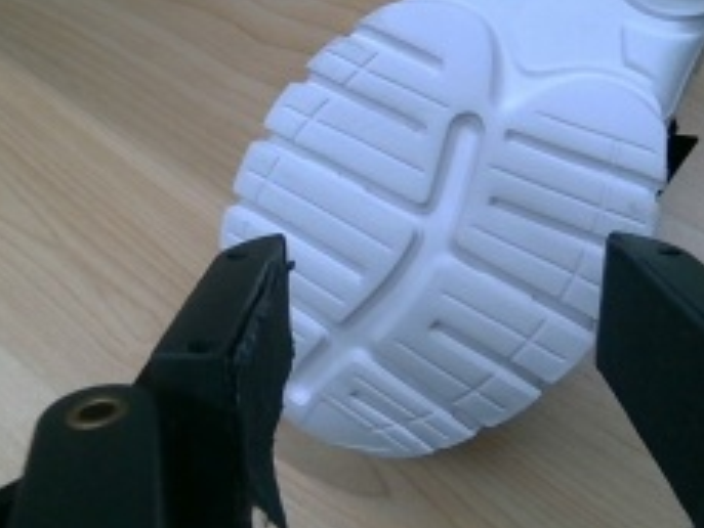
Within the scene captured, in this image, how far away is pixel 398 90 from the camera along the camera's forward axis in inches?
6.31

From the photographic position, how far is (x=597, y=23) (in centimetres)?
15.2

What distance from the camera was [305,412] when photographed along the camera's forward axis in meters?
0.185

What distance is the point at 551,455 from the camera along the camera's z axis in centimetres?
20.5

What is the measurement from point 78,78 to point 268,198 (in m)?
0.140

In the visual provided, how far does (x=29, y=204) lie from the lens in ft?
0.826

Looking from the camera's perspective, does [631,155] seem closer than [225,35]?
Yes

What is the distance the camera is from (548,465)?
0.204 m

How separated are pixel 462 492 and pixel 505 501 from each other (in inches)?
0.52

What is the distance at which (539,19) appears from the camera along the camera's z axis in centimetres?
15.6

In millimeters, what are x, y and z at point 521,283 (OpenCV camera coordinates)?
(40, 5, 155)

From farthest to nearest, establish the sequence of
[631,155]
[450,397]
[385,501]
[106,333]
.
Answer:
[106,333] > [385,501] > [450,397] > [631,155]

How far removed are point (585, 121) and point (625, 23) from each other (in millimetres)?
26

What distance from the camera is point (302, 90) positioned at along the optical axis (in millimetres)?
167

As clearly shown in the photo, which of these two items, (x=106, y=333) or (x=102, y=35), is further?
(x=102, y=35)

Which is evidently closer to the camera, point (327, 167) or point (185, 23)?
point (327, 167)

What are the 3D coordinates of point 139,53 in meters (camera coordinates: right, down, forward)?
(-0.084, -0.084, 0.268)

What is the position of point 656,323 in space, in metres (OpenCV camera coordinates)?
(0.039, 0.008, 0.085)

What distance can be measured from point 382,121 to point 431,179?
1.9 centimetres

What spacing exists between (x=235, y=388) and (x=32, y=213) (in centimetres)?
20.8

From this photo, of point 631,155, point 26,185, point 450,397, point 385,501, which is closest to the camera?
point 631,155

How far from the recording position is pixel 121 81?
0.264 meters

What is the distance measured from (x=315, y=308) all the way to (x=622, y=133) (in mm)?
87
